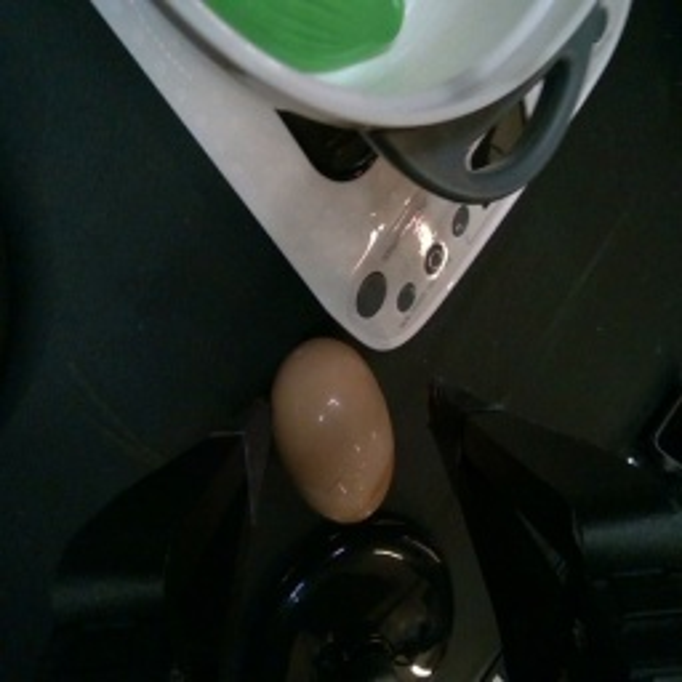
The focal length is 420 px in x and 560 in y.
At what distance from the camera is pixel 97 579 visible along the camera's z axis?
69mm

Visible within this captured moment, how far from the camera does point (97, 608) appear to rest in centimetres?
6.8

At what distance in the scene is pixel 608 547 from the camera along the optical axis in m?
0.071

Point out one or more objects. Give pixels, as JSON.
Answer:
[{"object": "egg", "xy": [334, 422]}]

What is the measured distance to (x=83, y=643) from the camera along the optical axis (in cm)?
6.8

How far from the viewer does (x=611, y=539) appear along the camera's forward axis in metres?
0.072

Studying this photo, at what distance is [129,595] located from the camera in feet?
0.225
